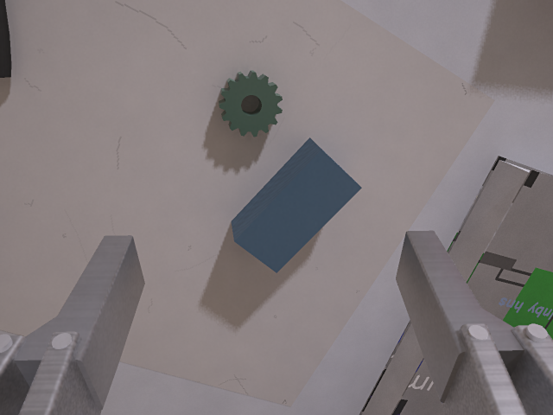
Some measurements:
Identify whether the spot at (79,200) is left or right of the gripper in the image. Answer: That's left.
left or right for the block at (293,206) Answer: Right, that's it.
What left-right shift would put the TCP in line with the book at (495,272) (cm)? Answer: 13.5 cm right or so.
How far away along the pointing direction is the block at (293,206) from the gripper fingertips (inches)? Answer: About 2.5 in.
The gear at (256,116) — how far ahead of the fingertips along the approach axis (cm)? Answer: Something like 8.4 cm.
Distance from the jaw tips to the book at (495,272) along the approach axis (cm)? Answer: Roughly 6.7 cm.
